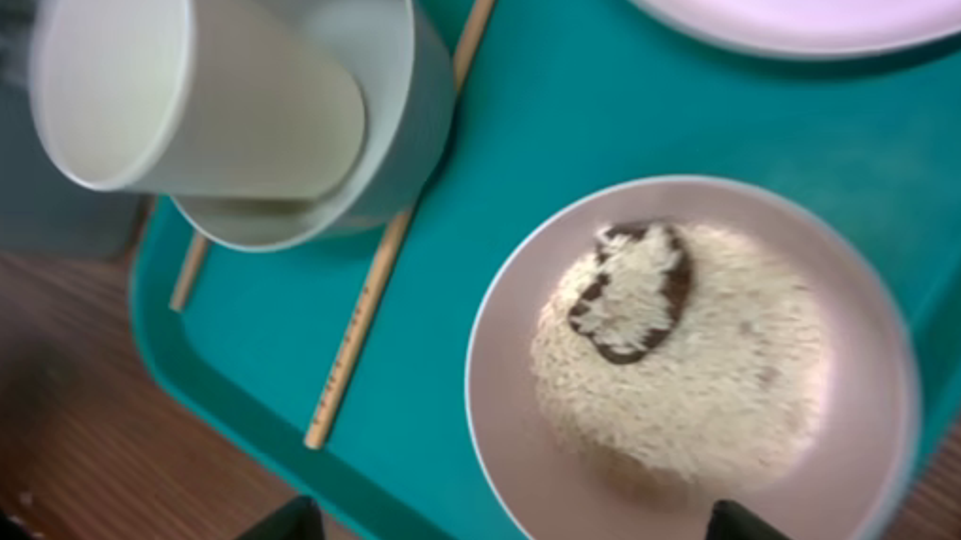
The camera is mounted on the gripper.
Is the part of the white plate at 784,14 lost if only the left half of the frame is kept? -> yes
Which way should the camera pan to bring the white plate at 784,14 to the middle of the frame: right or left? -> right
